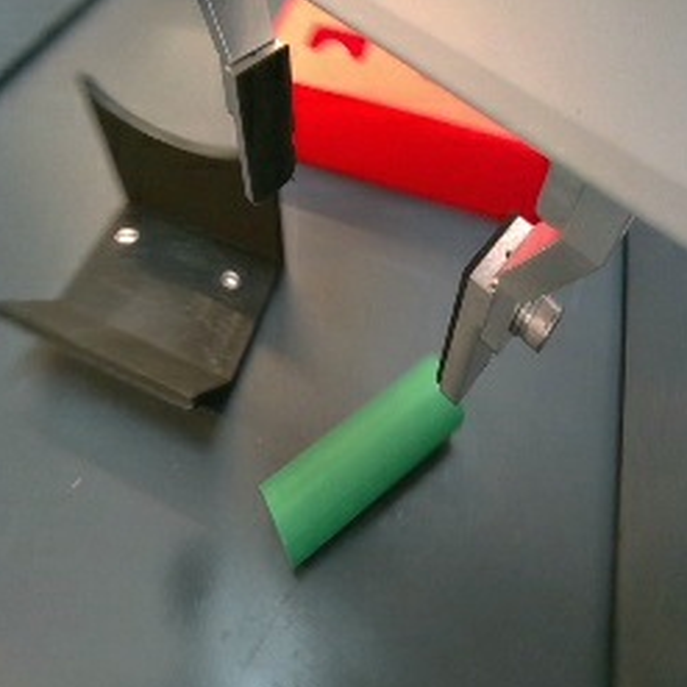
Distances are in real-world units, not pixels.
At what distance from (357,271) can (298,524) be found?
0.453ft

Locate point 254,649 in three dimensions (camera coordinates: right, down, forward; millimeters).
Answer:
(-40, 102, 190)

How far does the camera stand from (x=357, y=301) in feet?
0.897

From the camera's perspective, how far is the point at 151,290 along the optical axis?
26.3 centimetres

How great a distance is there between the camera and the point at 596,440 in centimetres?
23.8

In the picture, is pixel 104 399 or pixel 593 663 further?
pixel 104 399

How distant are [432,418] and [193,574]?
0.127 m

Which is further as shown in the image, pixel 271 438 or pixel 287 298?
pixel 287 298

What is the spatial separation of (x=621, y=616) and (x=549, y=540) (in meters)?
0.035

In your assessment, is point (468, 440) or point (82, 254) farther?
point (82, 254)

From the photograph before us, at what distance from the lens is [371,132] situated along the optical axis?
29.2 centimetres

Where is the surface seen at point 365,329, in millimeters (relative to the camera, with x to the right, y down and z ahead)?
(13, -6, 265)

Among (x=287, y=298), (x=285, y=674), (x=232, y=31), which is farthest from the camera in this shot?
(x=287, y=298)

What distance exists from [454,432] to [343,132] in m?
0.169

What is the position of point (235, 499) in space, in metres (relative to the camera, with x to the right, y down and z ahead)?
(-0.055, 0.059, 0.218)

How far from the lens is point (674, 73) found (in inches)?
2.09

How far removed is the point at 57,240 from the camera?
0.287m

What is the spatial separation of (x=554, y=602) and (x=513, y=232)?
0.505 ft

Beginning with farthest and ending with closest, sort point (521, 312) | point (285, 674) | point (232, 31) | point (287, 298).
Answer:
1. point (287, 298)
2. point (285, 674)
3. point (232, 31)
4. point (521, 312)

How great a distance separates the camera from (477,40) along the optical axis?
0.220ft

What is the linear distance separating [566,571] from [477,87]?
0.650ft

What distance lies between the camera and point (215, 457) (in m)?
0.227

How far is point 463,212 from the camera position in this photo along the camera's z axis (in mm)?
308
